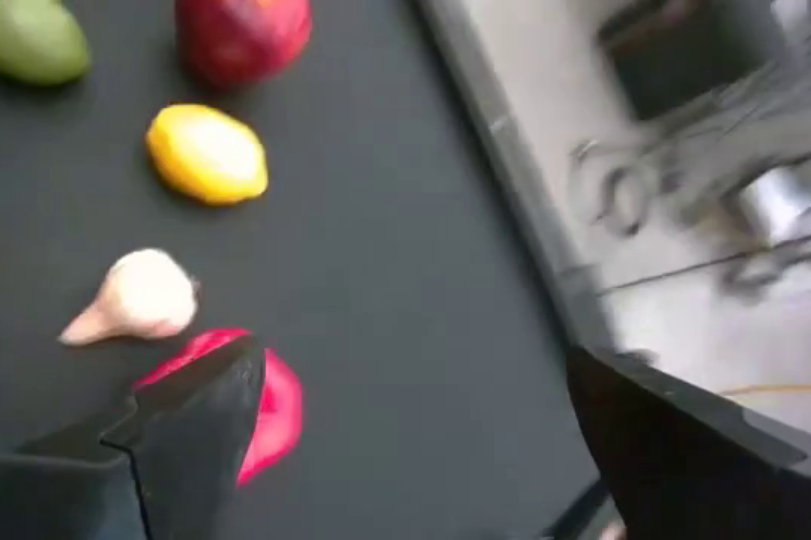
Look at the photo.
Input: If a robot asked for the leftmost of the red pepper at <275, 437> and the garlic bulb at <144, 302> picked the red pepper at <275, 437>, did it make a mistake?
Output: Yes.
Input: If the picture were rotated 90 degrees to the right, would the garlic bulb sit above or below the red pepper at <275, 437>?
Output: Above.
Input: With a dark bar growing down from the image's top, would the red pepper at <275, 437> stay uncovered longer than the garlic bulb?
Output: Yes.
